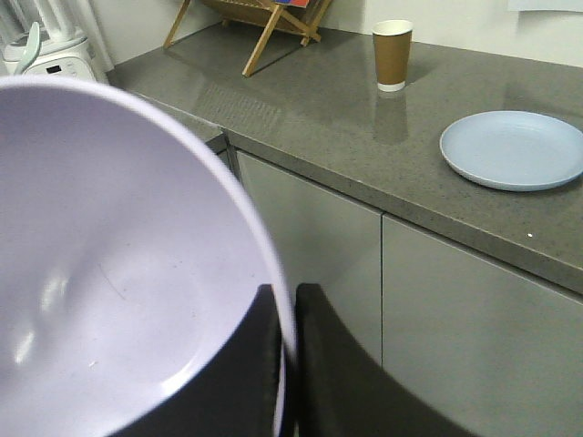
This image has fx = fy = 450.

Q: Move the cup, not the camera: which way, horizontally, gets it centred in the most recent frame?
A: Left.
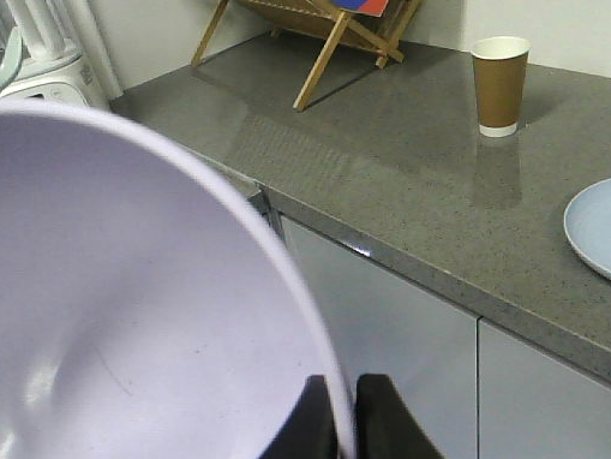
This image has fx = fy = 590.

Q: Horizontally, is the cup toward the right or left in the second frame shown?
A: Right.
